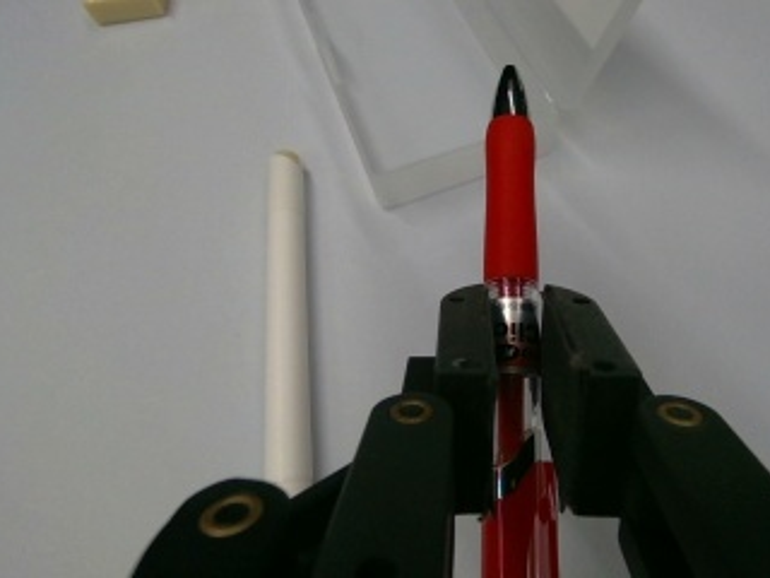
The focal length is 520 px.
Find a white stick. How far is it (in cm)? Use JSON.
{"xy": [287, 432], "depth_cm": 14.8}
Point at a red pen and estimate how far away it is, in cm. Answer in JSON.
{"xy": [520, 523], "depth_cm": 8.7}
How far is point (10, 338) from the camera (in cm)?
17.4
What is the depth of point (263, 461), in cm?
15.1
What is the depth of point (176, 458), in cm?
15.3
